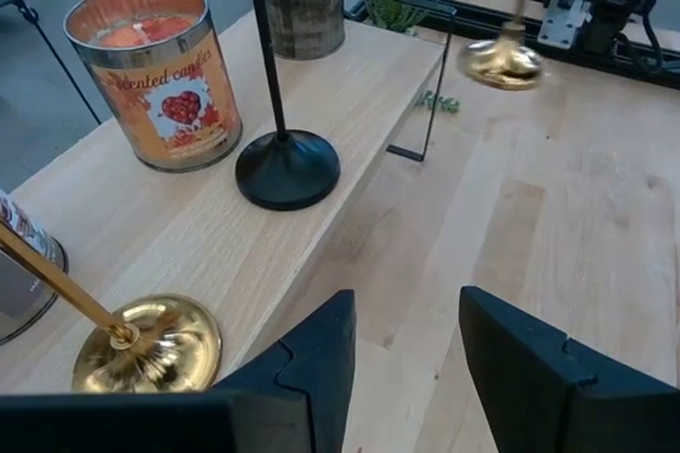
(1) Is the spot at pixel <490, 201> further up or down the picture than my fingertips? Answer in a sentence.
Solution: In the picture, the spot at pixel <490, 201> appears further up.
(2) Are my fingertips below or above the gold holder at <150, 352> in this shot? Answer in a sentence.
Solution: In the shot, the fingertips are above the gold holder at <150, 352>.
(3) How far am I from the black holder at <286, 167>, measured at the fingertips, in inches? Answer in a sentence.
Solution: Measured from the fingertips, the black holder at <286, 167> is 6.5 in away.
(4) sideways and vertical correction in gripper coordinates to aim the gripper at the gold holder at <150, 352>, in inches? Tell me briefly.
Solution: Shift 4.2 in left and 2.2 in down.
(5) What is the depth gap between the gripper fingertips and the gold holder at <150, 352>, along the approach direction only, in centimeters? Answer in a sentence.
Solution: The forward distance from the fingertips along the approach axis to the gold holder at <150, 352> is 5.3 cm.
